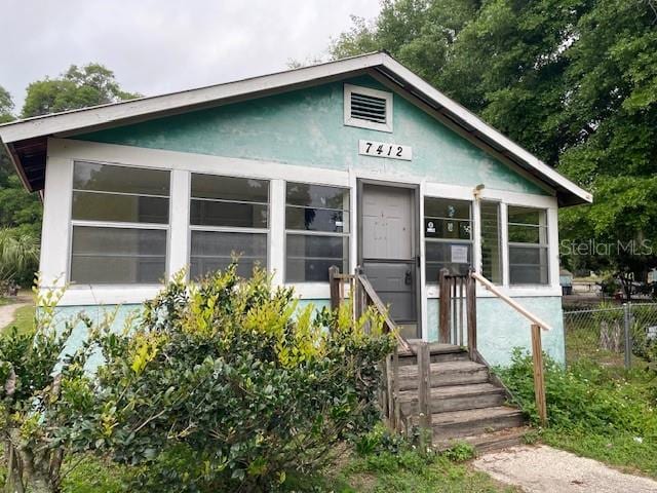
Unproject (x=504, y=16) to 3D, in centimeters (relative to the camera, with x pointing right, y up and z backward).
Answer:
(522, 680, -1354)

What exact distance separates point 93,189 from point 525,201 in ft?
20.6

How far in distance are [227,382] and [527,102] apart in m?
14.3

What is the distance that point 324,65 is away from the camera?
576cm

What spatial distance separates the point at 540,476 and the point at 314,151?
14.0 ft

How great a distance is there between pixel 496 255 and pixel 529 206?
3.61 ft

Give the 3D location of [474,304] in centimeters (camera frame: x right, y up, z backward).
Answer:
(184, -73, -573)

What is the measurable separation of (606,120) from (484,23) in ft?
15.4

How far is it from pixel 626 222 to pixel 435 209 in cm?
635

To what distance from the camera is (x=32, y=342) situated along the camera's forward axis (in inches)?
105

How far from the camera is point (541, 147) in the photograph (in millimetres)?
14430

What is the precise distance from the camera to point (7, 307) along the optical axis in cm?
1520

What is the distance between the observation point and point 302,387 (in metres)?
2.60

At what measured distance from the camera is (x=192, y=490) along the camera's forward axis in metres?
2.51

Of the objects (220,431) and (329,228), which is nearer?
(220,431)

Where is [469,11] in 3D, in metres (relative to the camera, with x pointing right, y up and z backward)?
(5.38, 8.94, -17.39)

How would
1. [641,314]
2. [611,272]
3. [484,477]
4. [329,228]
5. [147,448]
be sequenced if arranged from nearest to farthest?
[147,448]
[484,477]
[329,228]
[641,314]
[611,272]

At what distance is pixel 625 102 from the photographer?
10523 millimetres

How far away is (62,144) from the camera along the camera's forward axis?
15.1 feet

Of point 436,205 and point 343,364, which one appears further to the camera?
point 436,205

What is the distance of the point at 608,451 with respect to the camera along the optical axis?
4.46 m

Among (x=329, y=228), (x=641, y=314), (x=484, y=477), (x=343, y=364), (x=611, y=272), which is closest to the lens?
(x=343, y=364)

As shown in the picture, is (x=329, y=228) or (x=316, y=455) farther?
(x=329, y=228)
